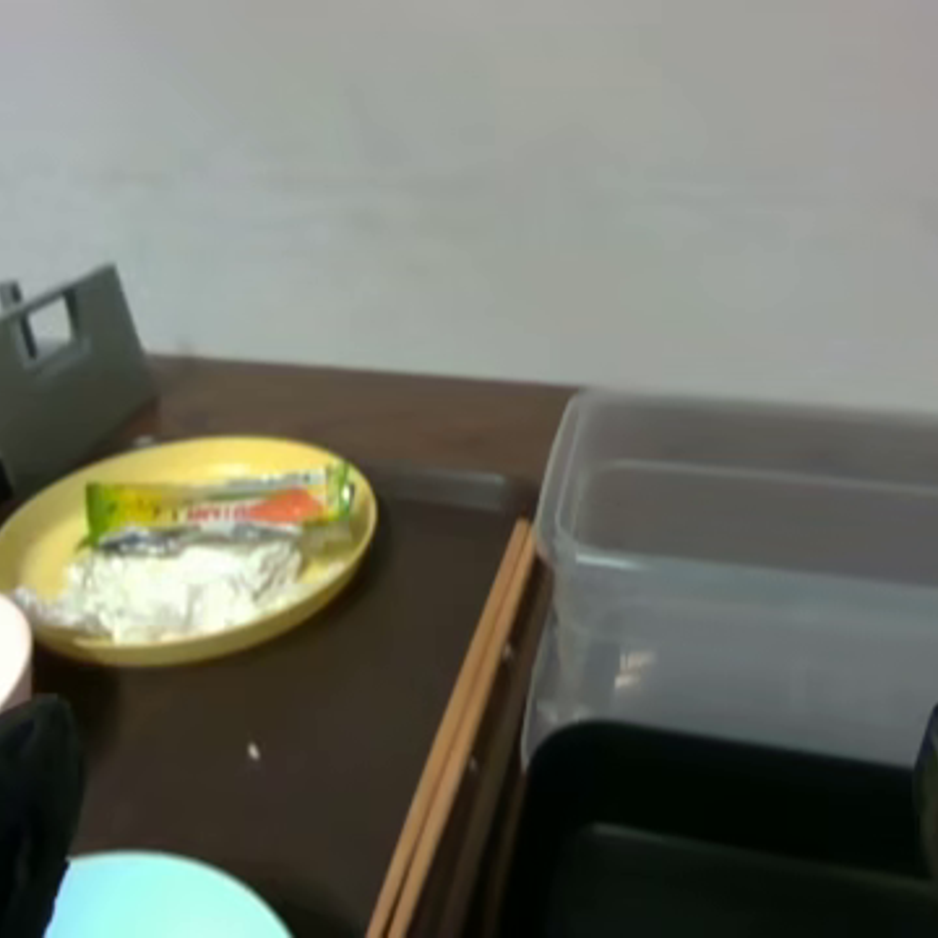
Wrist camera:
Relative to the gripper, the brown tray at pixel (329, 699) is on the left.
Measured at the fingertips, my distance to the chopstick at pixel (470, 699) is twenty-five centimetres.
The side of the gripper that the yellow plate at pixel (35, 545) is on is the left.
The gripper's remaining advance to be level with the yellow plate at pixel (35, 545) is twenty-nine centimetres.
Moving straight along its axis, the tool tip reaches the level of the brown tray at pixel (329, 699) after twenty centimetres.
